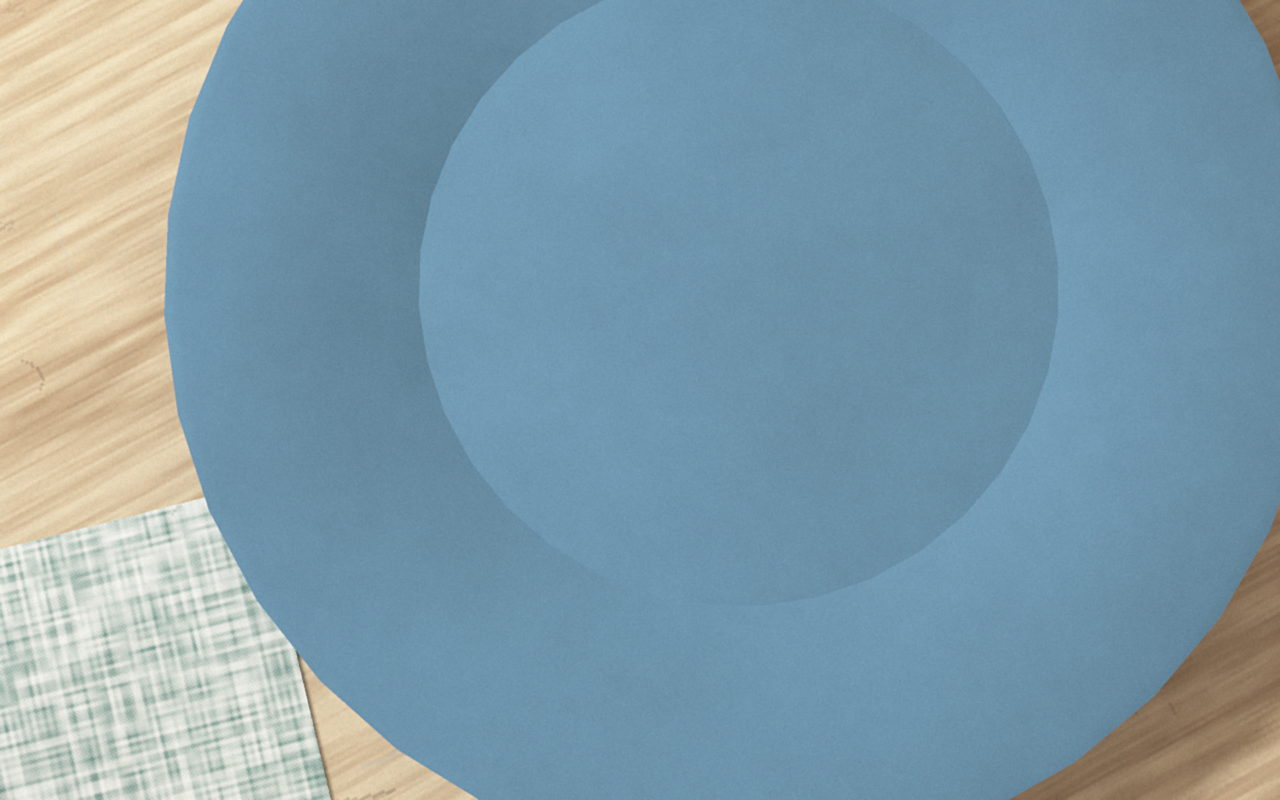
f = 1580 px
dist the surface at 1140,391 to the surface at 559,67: 14.1 centimeters
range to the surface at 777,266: 33.8 centimeters
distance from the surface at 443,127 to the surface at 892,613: 14.1 centimeters
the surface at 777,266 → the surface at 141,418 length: 14.1 centimeters
